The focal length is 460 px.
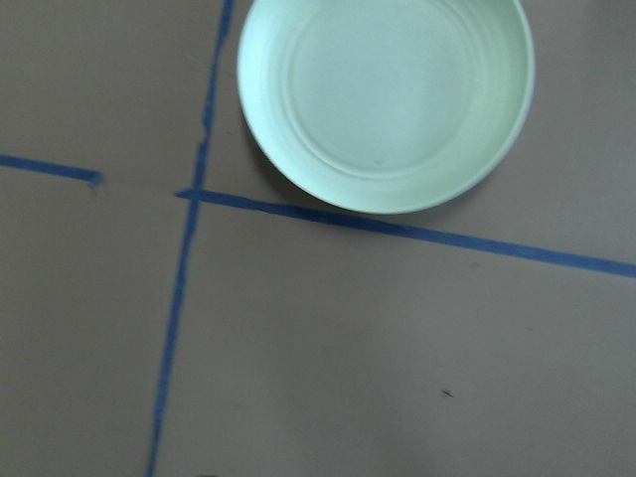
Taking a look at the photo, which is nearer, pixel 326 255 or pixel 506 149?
pixel 506 149

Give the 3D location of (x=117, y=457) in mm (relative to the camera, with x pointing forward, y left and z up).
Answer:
(413, 181, -199)

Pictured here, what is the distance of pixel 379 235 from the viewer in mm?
389

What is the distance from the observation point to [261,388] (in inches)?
15.69

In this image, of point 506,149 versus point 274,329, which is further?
point 274,329

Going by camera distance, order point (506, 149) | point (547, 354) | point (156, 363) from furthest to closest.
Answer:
point (156, 363) → point (547, 354) → point (506, 149)

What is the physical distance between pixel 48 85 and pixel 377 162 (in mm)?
312

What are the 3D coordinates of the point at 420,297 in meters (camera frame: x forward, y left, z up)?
(0.384, -0.085, -0.051)

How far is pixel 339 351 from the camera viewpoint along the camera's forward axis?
15.39 inches

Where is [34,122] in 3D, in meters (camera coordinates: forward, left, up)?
(0.425, 0.264, 0.106)

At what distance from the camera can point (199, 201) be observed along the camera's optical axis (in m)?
0.41

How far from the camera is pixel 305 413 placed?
394mm

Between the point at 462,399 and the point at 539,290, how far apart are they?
10.9cm

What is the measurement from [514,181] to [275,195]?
7.84 inches

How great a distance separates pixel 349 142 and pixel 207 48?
154mm

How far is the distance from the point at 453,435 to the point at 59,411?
0.35m

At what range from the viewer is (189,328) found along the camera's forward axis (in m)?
0.41

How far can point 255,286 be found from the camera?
1.312 feet

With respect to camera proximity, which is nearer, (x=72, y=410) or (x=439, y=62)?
(x=439, y=62)

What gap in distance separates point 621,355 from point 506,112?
0.21 meters

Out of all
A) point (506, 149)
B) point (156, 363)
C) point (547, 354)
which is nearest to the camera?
point (506, 149)

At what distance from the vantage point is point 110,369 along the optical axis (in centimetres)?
41.5

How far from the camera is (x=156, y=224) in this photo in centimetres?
41.1
